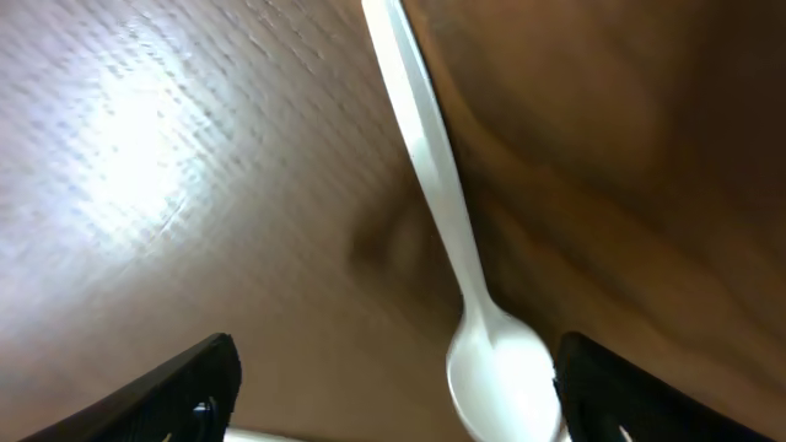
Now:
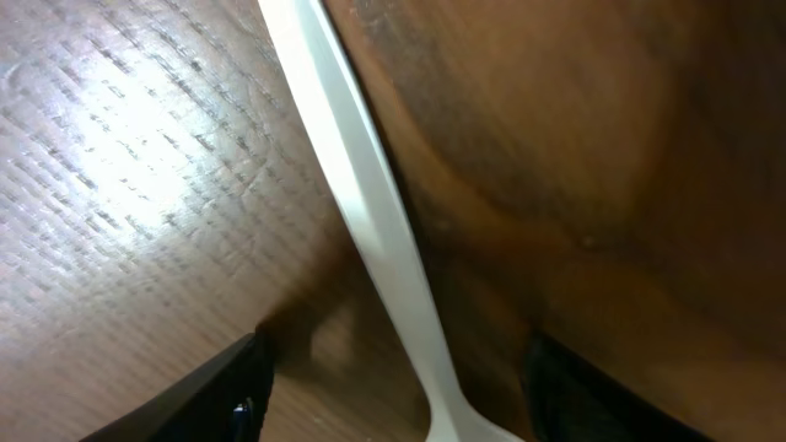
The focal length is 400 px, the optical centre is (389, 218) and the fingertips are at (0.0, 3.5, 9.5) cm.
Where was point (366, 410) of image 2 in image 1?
[415, 313]
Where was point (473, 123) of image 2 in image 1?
[499, 93]
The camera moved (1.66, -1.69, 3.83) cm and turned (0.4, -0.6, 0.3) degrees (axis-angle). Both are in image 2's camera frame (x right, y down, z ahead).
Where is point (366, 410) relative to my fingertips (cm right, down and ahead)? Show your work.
Same point in image 1: (415, 313)
Lens distortion: small
Without the rotation = (415, 313) rotated by (-0.4, 0.6, -0.3) degrees = (420, 316)
Disparity in y = 316 - 410 = -94 px
Pixels from centre = 316 - 218 = 98 px
Depth = (focal length × move down - pixels from centre × move ahead) / disparity = (400 × (-1.69) - 98 × 3.83) / (-94) = (-676 - 375.34) / (-94) = -1051.34 / (-94) = 11.2 cm
Right of the camera = (x - centre x) × depth / focal length = (366 - 389) × 11.2 / 400 = -0.6 cm
Down from the camera = (y - centre y) × depth / focal length = (410 - 218) × 11.2 / 400 = 5.4 cm
From the fingertips = (right, down, depth) - fingertips = (-0.6, 5.4, 11.2) - (0.0, 3.5, 9.5) = (-0.6, 1.9, 1.7) cm
Would the fingertips close on that exact spot? no
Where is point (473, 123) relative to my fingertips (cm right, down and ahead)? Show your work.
Same point in image 1: (499, 93)
Lens distortion: small
Without the rotation = (499, 93) rotated by (-0.4, 0.6, -0.3) degrees = (503, 95)
Disparity in x = 503 - 473 = 30 px
Pixels from centre = 503 - 389 = 114 px
Depth = (focal length × move right - pixels from centre × move ahead) / disparity = (400 × 1.66 - 114 × 3.83) / 30 = (664 - 436.62) / 30 = 227.38 / 30 = 7.6 cm
Right of the camera = (x - centre x) × depth / focal length = (473 - 389) × 7.6 / 400 = 1.6 cm
Down from the camera = (y - centre y) × depth / focal length = (123 - 218) × 7.6 / 400 = -1.8 cm
From the fingertips = (right, down, depth) - fingertips = (1.6, -1.8, 7.6) - (0.0, 3.5, 9.5) = (1.6, -5.3, -1.9) cm
Would the fingertips close on that exact spot? no
